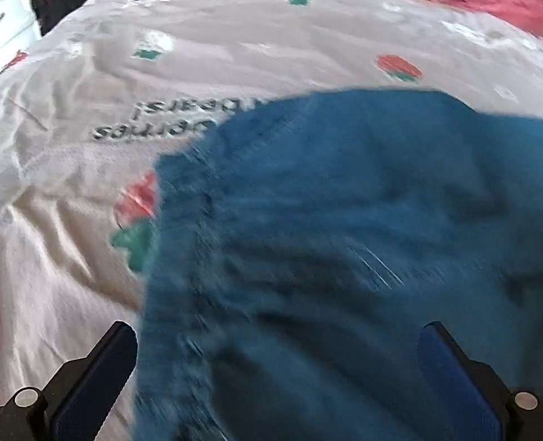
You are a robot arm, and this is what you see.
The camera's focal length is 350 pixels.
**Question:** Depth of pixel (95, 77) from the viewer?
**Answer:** ~34.1 centimeters

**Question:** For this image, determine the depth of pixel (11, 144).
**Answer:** ~27.7 centimeters

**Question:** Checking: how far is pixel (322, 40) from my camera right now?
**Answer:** ~38.7 centimeters

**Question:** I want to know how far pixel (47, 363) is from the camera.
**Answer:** ~15.8 centimeters

